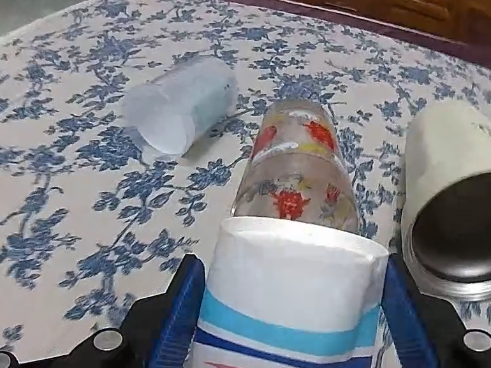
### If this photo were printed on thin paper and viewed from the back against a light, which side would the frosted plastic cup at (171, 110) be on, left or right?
right

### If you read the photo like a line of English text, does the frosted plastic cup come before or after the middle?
before

